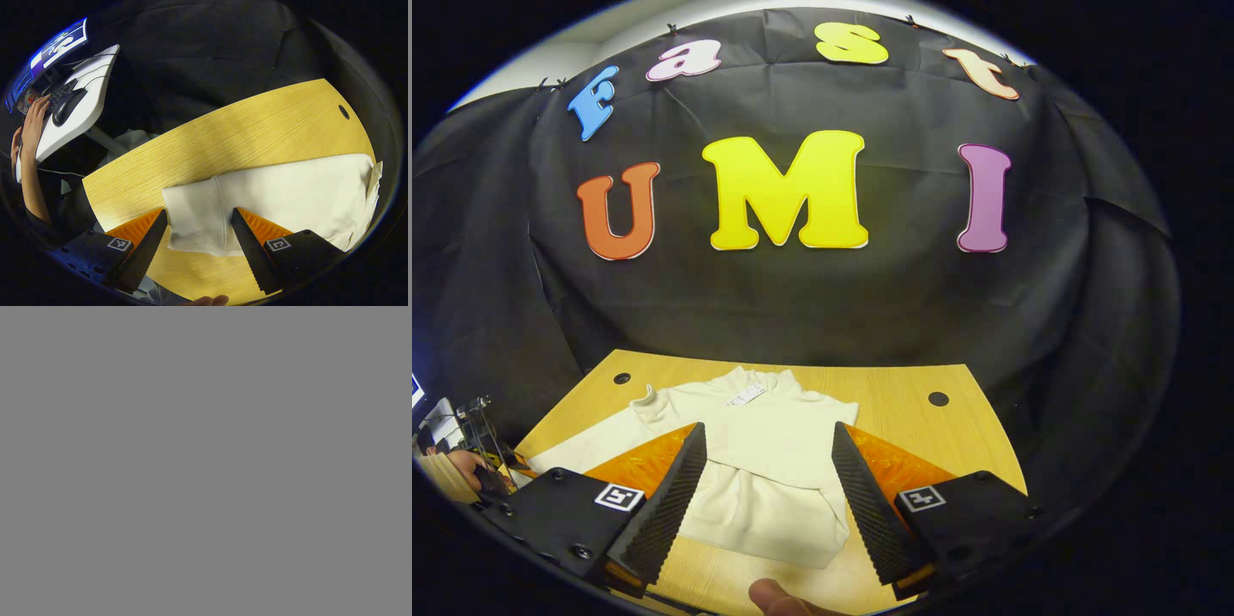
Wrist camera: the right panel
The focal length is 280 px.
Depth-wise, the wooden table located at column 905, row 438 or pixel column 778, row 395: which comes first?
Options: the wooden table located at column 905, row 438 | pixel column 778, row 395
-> the wooden table located at column 905, row 438
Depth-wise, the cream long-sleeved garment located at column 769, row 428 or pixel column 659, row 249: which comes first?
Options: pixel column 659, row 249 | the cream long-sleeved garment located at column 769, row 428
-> the cream long-sleeved garment located at column 769, row 428
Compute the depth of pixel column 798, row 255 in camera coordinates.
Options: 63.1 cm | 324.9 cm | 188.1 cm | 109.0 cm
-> 63.1 cm
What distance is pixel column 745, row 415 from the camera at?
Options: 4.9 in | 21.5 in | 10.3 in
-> 21.5 in
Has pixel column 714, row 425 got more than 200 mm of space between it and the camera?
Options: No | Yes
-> Yes
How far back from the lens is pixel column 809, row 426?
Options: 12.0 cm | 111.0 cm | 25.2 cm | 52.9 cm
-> 52.9 cm
